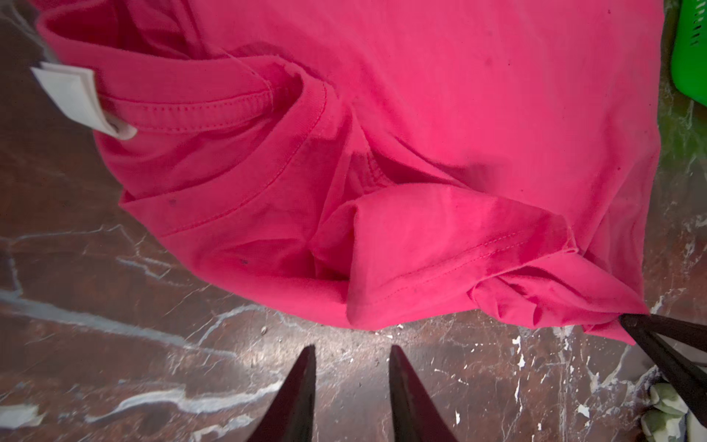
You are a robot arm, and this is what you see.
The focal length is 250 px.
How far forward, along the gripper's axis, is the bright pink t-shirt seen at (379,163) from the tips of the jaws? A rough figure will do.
About 104 mm along the axis.

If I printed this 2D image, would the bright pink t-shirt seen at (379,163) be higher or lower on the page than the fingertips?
In the 2D image, the bright pink t-shirt seen at (379,163) appears higher than the fingertips.

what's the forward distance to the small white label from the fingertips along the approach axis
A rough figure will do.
42 mm more.

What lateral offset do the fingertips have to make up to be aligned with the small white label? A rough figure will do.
Should be 103 mm left.

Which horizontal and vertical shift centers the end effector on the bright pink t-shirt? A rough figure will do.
Move 20 mm right and 45 mm up to align with the bright pink t-shirt.

